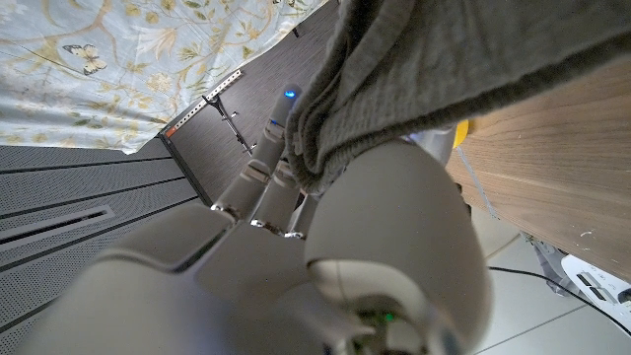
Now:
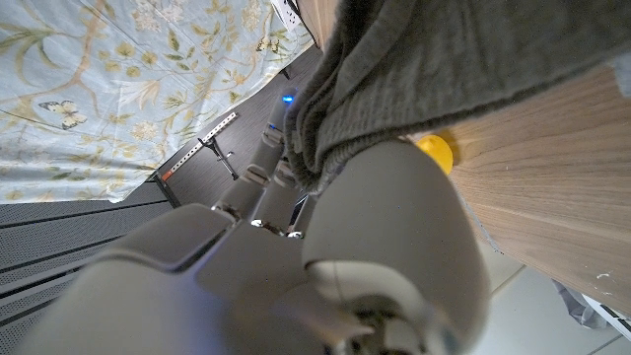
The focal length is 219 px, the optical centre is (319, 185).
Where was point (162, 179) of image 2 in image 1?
[166, 136]
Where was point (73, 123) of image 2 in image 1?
[94, 69]
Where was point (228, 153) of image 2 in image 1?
[232, 113]
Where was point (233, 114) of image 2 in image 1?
[238, 72]
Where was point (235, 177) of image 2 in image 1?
[240, 138]
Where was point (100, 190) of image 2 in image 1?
[115, 140]
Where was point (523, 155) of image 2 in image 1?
[537, 124]
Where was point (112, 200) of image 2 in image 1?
[126, 151]
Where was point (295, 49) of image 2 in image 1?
[312, 4]
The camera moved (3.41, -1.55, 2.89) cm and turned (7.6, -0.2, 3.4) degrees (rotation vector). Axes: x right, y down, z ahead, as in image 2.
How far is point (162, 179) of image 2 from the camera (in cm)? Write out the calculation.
Match in image 1: (166, 136)
Lens distortion: small
Corrected for the turn = (166, 136) rotated by (-7.6, 0.2, -3.4) degrees = (168, 175)
Disparity in x = 168 - 162 = 6 px, too small to triangulate
Estimated depth: about 195.3 cm
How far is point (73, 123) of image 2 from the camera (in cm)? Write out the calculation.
Match in image 1: (94, 69)
Lens distortion: small, but non-square pixels can throw off triangulation
Estimated depth: about 48.4 cm
